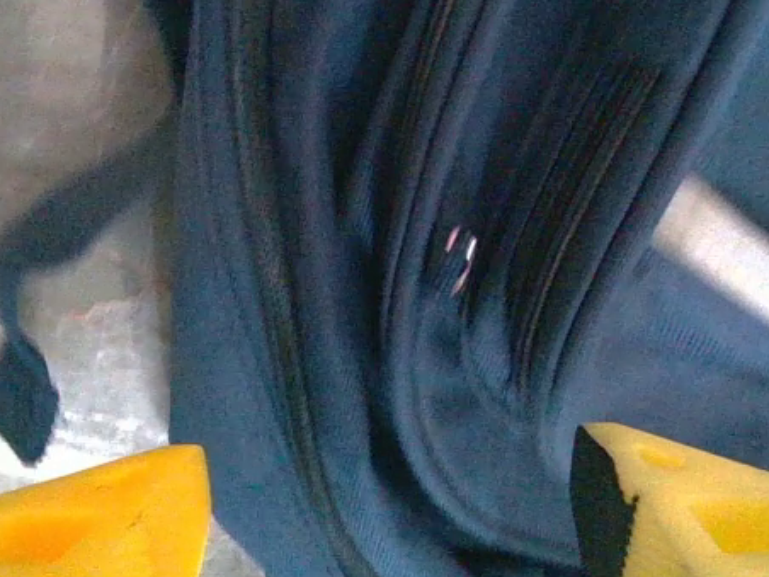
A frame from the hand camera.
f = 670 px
Would moving the gripper right in the camera's view bring it closer to the pale strip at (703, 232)?

yes

If the gripper was sweeping rightward in the camera view to line up with the pale strip and stopped now, which describes its error, overshot or stopped short?

stopped short

